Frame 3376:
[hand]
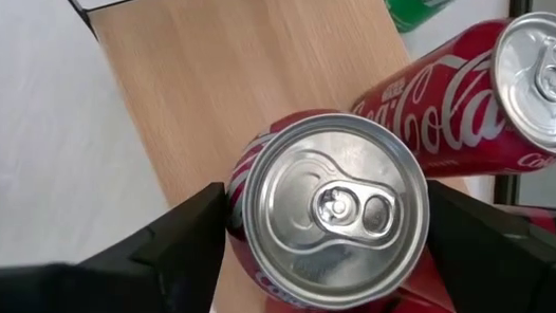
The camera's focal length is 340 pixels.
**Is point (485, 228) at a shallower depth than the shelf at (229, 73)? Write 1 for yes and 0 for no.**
1

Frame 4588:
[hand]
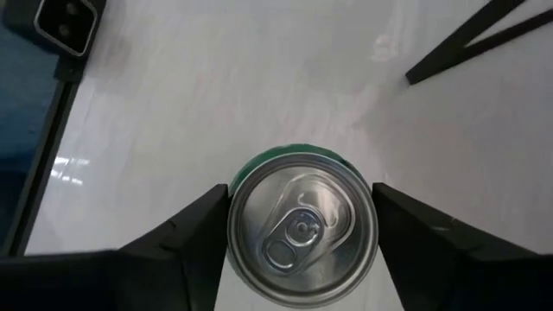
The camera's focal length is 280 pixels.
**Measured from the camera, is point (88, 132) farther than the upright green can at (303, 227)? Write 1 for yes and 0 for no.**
1

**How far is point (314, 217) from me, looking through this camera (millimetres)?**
94 millimeters.

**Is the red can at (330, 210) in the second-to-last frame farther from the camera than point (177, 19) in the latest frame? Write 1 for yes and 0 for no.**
0

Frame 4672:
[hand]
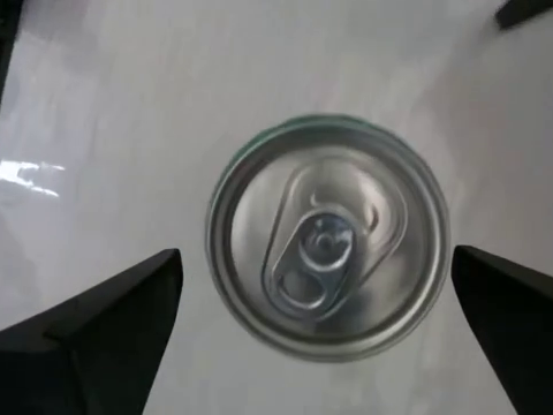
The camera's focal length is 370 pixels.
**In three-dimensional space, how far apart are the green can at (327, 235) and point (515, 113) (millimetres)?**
120 millimeters.

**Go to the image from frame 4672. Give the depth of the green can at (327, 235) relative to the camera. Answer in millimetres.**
209 millimeters.

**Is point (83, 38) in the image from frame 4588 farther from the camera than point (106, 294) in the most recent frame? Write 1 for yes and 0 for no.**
1

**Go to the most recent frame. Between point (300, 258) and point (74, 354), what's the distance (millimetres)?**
157 millimeters.

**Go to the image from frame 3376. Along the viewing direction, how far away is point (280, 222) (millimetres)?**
97 millimeters.

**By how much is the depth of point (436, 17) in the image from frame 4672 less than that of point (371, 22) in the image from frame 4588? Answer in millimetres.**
36 millimeters.

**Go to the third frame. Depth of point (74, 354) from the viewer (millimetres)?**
61 millimeters.

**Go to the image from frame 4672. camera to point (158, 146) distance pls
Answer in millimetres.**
218 millimeters.

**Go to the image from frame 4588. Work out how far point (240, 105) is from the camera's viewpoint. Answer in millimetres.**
232 millimeters.

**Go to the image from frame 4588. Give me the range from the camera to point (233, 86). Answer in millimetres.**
234 millimeters.

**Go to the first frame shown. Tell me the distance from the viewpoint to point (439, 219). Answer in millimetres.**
92 millimeters.

